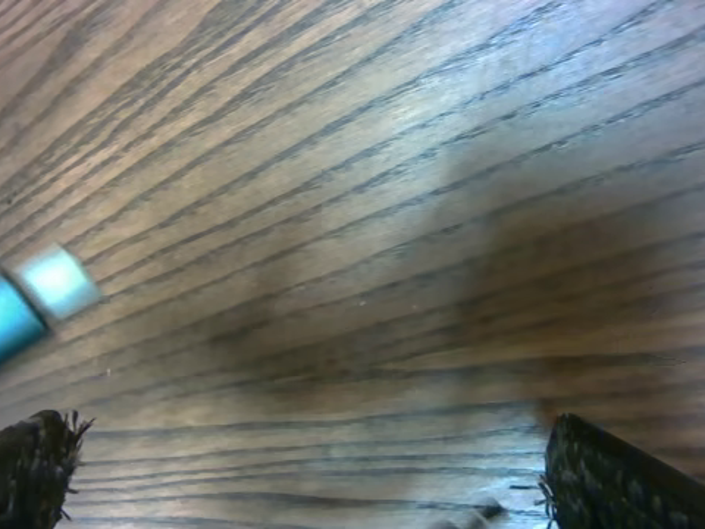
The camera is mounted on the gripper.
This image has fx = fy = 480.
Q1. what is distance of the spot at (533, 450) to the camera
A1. 111 mm.

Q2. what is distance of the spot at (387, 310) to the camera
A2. 118 mm.

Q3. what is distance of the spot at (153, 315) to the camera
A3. 142 mm.

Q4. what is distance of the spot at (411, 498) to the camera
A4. 122 mm.

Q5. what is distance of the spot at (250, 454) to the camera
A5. 137 mm.

